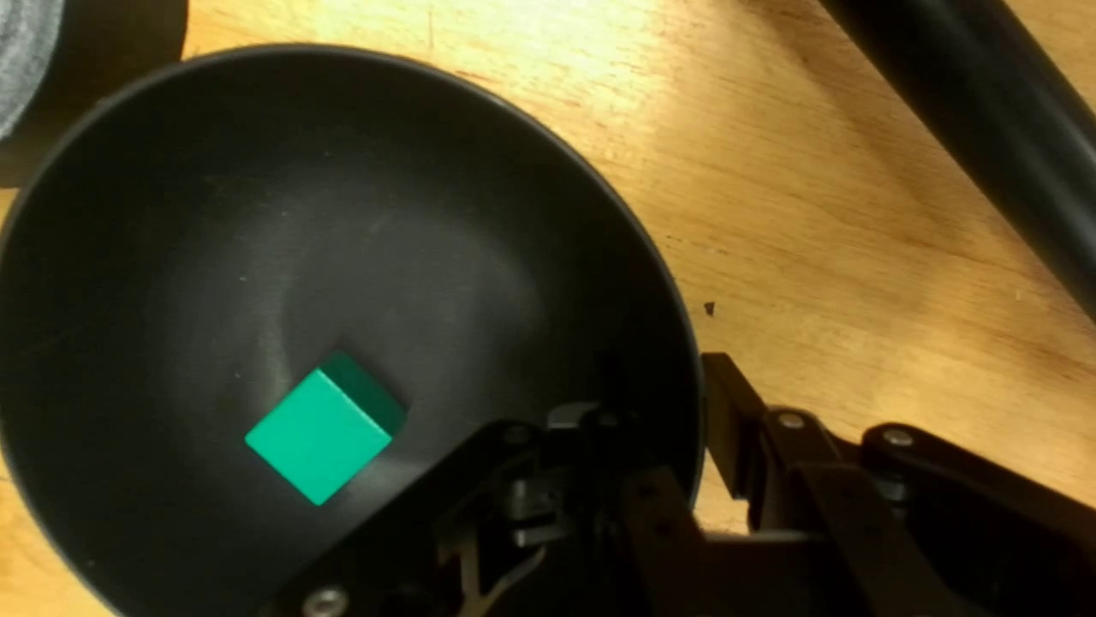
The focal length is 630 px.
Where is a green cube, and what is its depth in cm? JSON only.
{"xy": [320, 436], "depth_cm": 18.5}
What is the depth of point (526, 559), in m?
0.120
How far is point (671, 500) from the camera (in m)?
0.095
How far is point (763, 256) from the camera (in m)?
0.197
